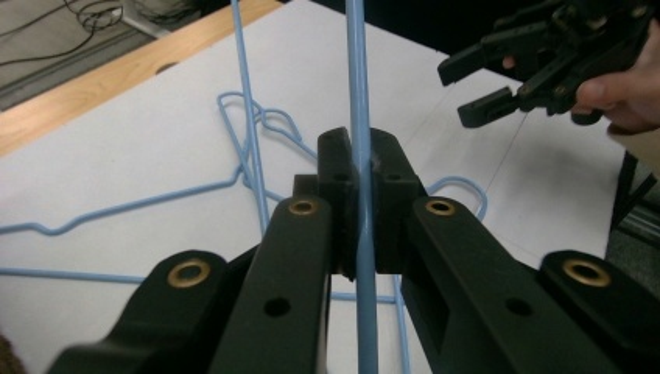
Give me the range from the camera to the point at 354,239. Roughly 9.0 centimetres
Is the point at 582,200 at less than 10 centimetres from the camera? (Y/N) N
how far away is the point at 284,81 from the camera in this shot Roughly 41.4 centimetres
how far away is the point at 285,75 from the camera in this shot Roughly 42.4 centimetres
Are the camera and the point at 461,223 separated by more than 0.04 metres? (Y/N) Y
